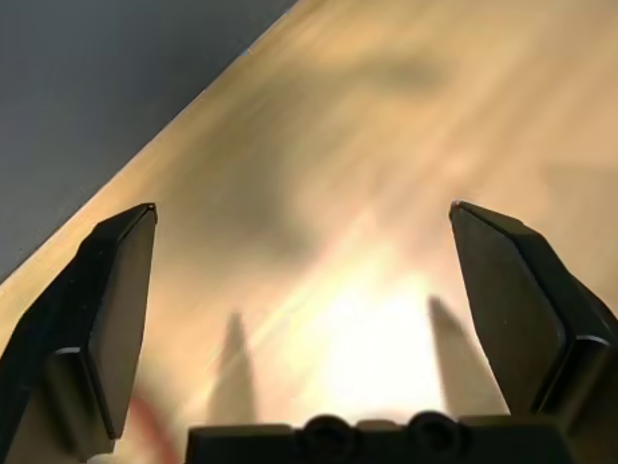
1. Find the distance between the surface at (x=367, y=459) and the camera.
0.06 m.
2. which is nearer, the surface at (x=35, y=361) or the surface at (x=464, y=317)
The surface at (x=35, y=361).
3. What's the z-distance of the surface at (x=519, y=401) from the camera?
0.10 m.
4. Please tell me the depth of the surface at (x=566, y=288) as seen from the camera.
0.09 m.
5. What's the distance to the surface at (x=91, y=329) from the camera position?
0.08 m.
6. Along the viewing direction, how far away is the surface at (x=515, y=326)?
0.10 m.
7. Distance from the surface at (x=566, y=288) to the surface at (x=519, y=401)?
0.02 m.
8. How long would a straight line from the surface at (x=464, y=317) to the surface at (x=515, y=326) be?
0.10 m.
